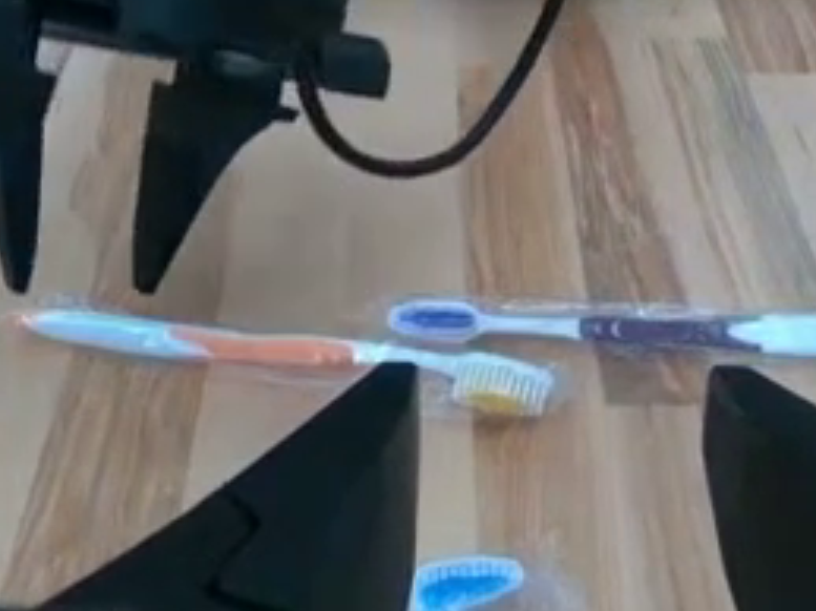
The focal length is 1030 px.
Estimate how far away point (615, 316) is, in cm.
35.9
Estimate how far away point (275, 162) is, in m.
0.42
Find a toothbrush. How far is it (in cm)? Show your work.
Pixel: (505, 385)
Edges: (31, 309), (553, 394)
Apparent span = √((553 - 31)² + (394 - 309)²) = 529 px
Real span ≈ 18.2 cm
Depth = focal length · real span / apparent span = 1030 · 18.2 / 529 = 35.4 cm
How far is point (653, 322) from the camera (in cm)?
35.6
